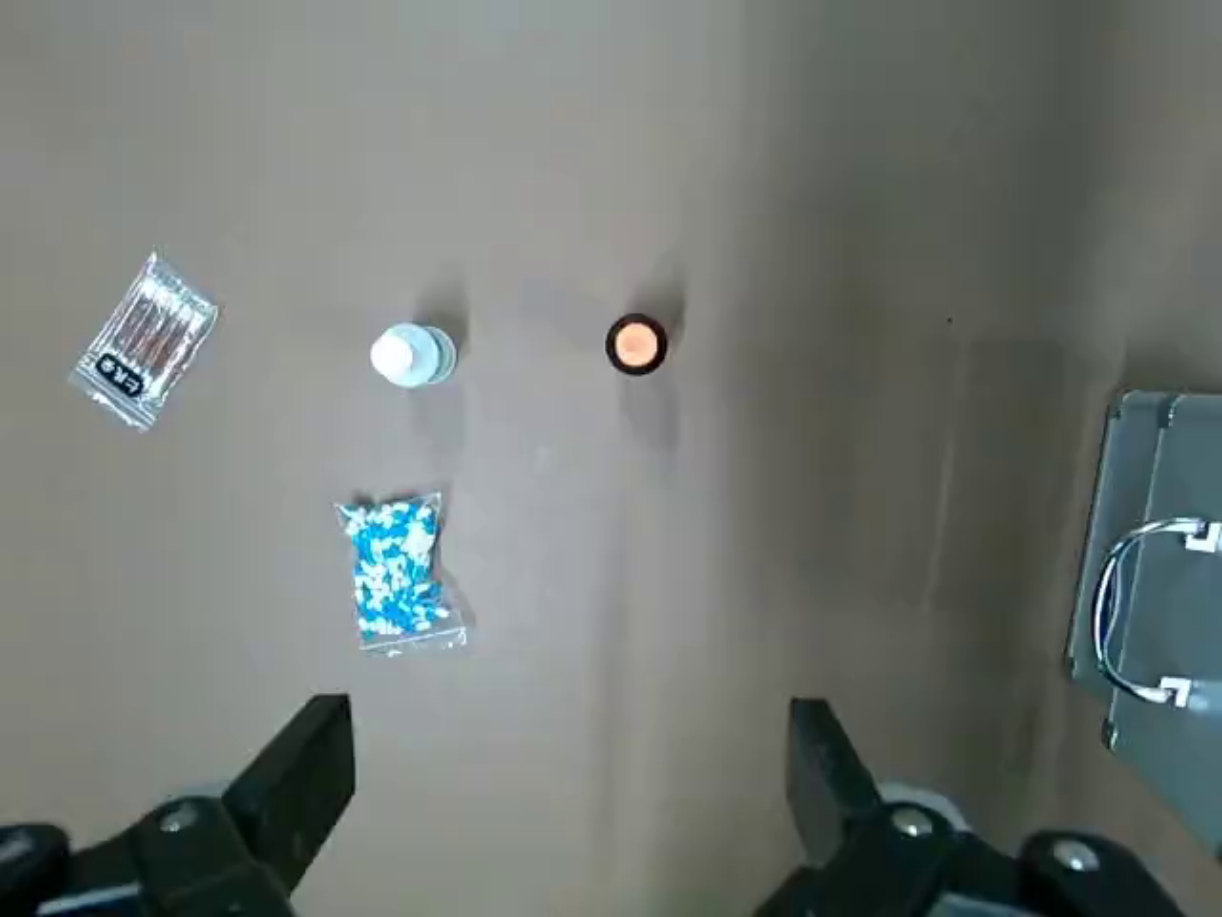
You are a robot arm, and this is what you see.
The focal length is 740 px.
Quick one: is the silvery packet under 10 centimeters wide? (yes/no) Yes.
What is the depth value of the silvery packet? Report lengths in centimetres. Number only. 60.8
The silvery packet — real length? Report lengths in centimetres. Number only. 12.8
